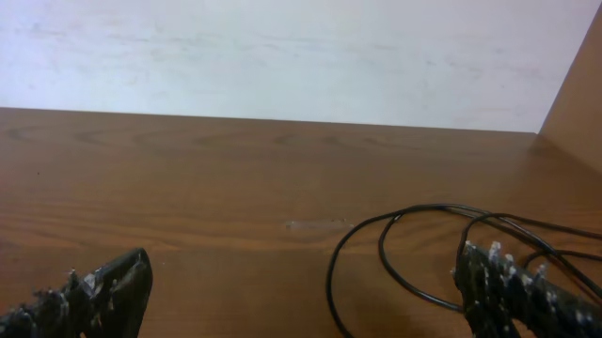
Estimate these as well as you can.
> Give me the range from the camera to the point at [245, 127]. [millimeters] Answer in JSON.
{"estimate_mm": 580}
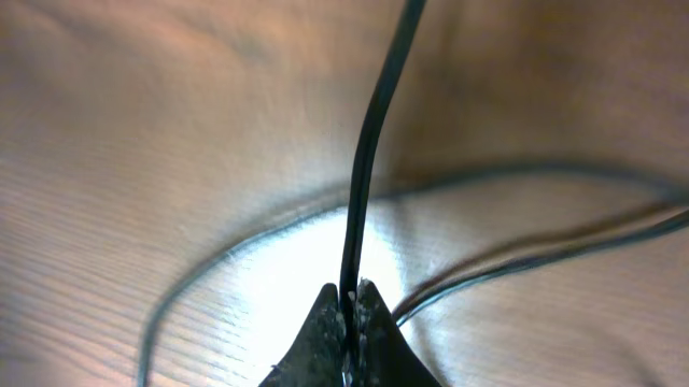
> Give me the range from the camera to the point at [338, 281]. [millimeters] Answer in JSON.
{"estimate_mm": 155}
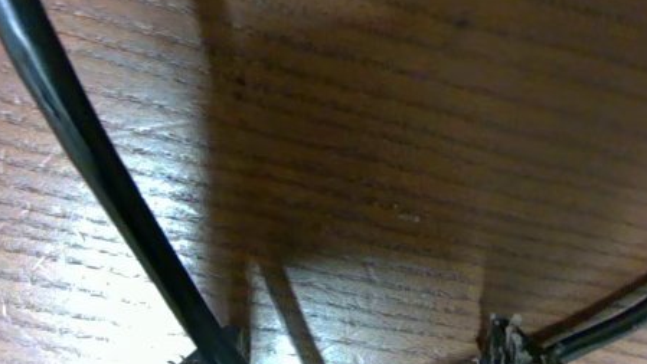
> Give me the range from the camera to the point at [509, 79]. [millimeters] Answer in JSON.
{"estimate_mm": 82}
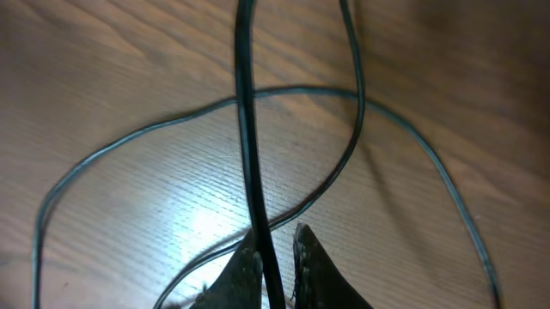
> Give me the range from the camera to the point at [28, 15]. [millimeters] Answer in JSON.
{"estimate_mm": 212}
